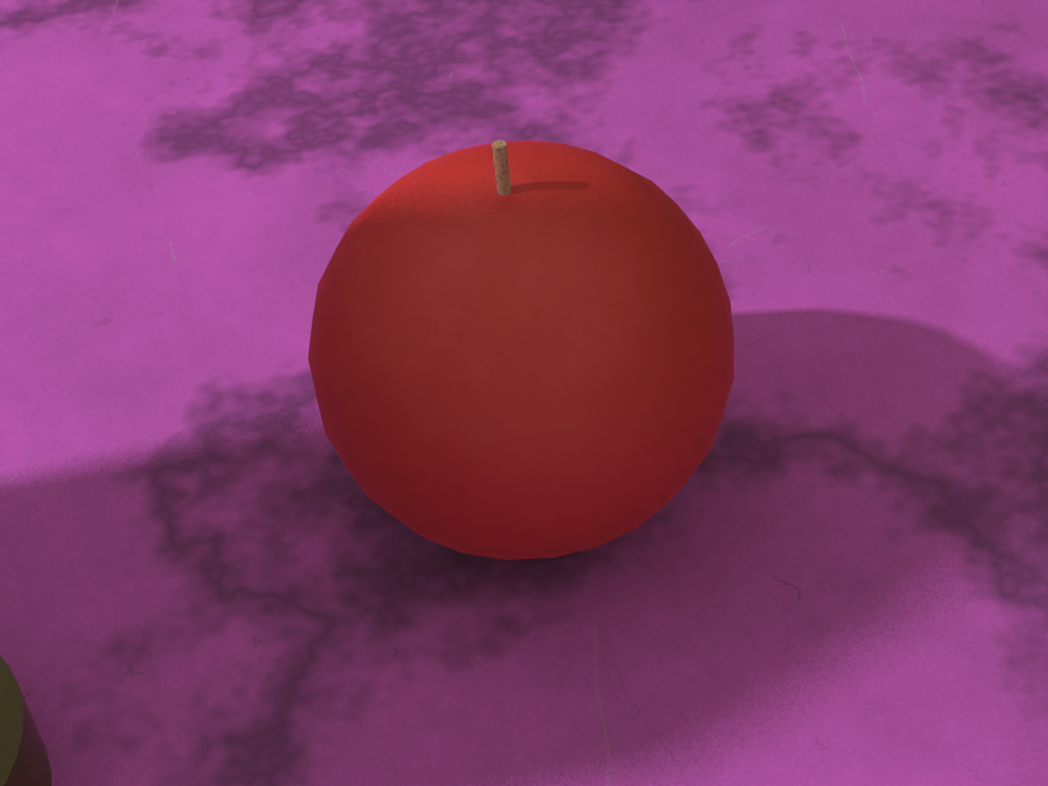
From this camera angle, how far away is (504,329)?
30.8 centimetres

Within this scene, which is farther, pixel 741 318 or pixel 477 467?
pixel 741 318

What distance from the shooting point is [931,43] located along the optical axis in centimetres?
48.3

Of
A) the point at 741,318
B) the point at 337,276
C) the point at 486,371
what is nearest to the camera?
the point at 486,371

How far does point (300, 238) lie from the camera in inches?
17.41

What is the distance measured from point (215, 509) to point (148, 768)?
6.5cm

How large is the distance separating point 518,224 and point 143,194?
0.176 meters

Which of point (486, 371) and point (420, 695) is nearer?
point (486, 371)

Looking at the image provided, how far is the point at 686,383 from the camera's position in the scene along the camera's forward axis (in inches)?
12.61

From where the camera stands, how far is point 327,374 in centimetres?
32.9

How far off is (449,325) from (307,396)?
0.318 feet

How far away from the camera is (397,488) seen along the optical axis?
0.326 metres

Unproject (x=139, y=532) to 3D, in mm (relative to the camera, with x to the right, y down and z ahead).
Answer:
(-79, 29, 373)

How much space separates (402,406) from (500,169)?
4.5 cm

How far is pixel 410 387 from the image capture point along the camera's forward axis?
1.027ft

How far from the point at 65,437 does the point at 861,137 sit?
20.8cm

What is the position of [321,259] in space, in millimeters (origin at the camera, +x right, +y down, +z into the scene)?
(-49, -32, 435)

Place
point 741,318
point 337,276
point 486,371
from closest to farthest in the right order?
point 486,371 < point 337,276 < point 741,318

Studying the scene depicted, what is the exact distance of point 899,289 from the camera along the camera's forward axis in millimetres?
409

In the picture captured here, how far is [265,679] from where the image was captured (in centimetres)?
34.1

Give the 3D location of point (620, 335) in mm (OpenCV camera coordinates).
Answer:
(17, -10, 311)
